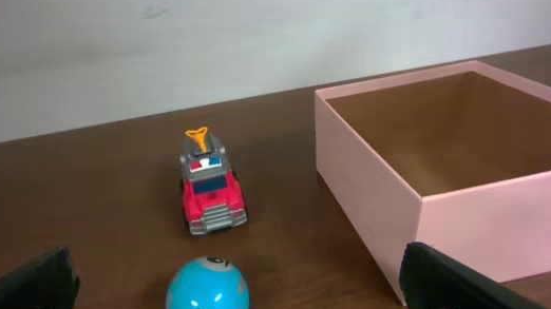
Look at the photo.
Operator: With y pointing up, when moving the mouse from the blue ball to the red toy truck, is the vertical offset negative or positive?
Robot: positive
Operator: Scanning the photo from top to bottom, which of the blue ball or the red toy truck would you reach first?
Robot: the red toy truck
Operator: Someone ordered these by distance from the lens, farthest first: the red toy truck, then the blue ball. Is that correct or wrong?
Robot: correct
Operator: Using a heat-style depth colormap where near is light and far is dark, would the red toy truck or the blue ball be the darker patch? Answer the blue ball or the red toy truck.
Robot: the red toy truck
